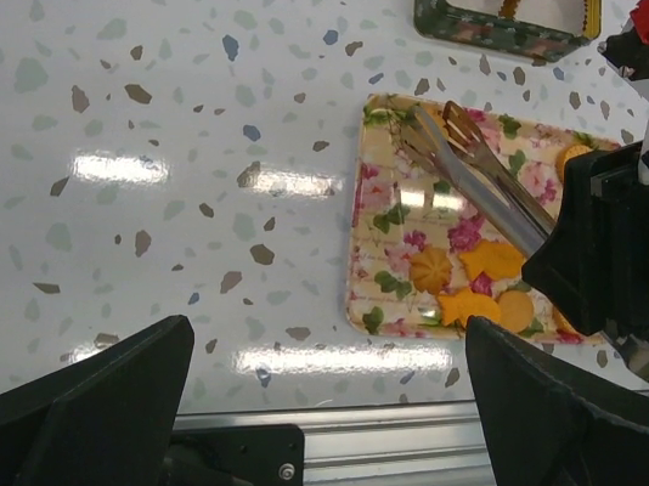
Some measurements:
Along the camera's viewing axis, the surface at (506, 100) is 46.2 cm out.
In the depth comparison of the surface at (176, 117) and the surface at (532, 20), the closer one is the surface at (176, 117).
The surface at (123, 60) lies at roughly 38.1 cm from the camera.
The scene depth at the surface at (393, 333) is 40.8 cm.
